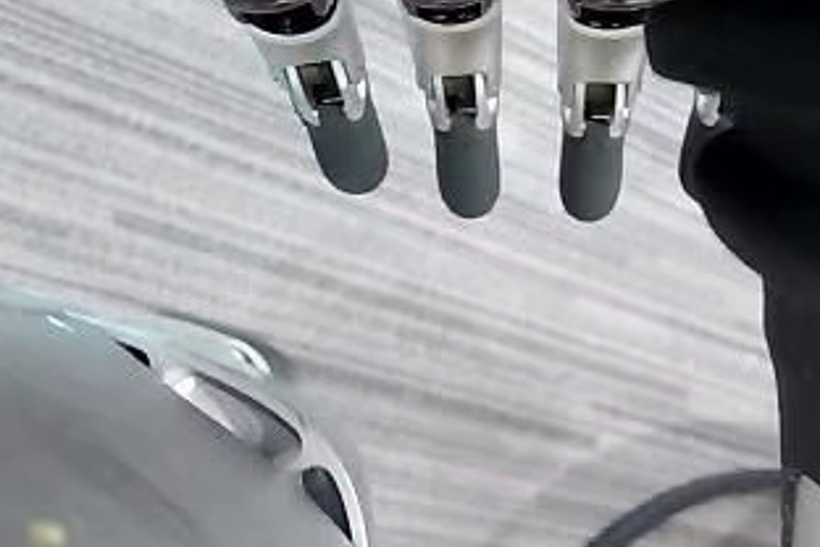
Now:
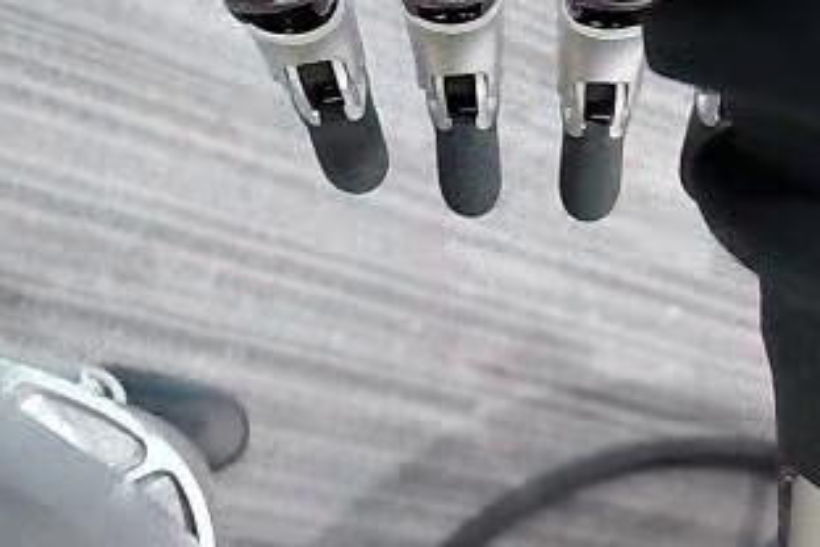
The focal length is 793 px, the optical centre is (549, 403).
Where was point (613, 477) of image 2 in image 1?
[702, 503]
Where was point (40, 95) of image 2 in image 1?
[259, 165]
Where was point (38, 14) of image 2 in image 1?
[257, 91]
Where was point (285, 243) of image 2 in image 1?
[451, 298]
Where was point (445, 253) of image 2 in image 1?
[574, 307]
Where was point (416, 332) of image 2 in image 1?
[552, 377]
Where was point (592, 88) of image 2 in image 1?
on the gripper
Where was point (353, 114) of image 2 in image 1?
on the gripper
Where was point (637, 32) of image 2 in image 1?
on the gripper
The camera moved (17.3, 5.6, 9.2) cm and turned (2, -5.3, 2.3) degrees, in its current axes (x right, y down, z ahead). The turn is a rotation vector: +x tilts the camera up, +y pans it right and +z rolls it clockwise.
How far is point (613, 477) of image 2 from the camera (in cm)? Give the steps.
Same point in image 1: (702, 503)
Lens distortion: small
With the camera's turn undone = (702, 503) rotated by (-2, 5.3, -2.3) degrees = (785, 526)
Parallax in x = 785 - 613 = 172 px
Pixels from centre = 785 - 549 = 236 px
Depth = (focal length * move right - pixels from centre * move ahead) / parallax = (793 * 17.3 - 236 * 9.2) / 172 = (13718.9 - 2171.2) / 172 = 11547.7 / 172 = 67.1 cm
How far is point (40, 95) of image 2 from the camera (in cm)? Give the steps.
Same point in image 1: (259, 165)
Lens distortion: small
With the camera's turn undone = (259, 165) rotated by (-2, 5.3, -2.3) degrees = (334, 211)
Parallax in x = 334 - 40 = 294 px
Pixels from centre = 334 - 549 = -215 px
Depth = (focal length * move right - pixels from centre * move ahead) / parallax = (793 * 17.3 - (-215) * 9.2) / 294 = (13718.9 - (-1978)) / 294 = 15696.9 / 294 = 53.4 cm
